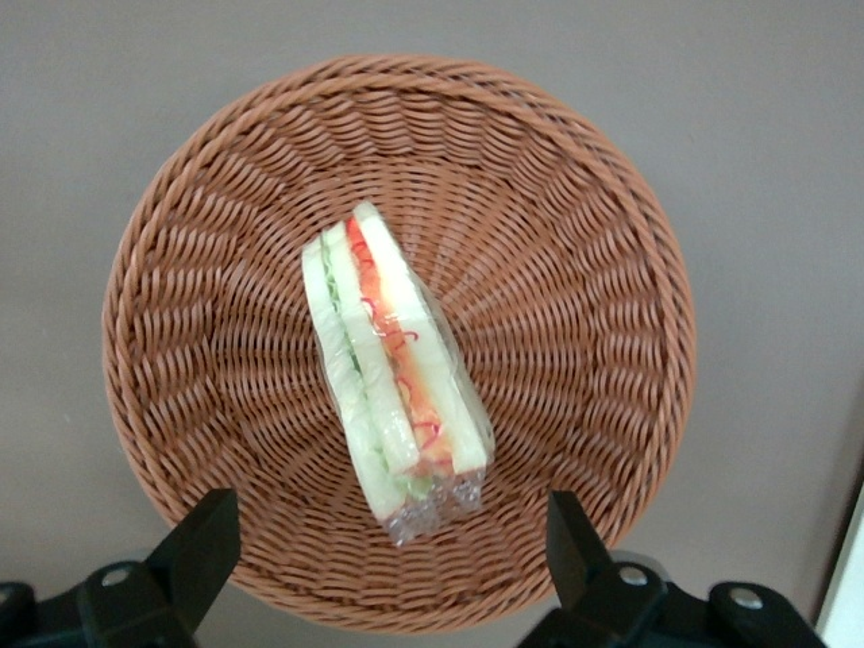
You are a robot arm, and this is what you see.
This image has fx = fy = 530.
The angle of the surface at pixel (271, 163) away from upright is 29 deg.
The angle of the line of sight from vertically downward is 8 deg.
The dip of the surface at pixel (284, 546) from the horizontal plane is 56 deg.
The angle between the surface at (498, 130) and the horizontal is 66 deg.
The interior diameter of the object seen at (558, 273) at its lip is 27.2 centimetres.
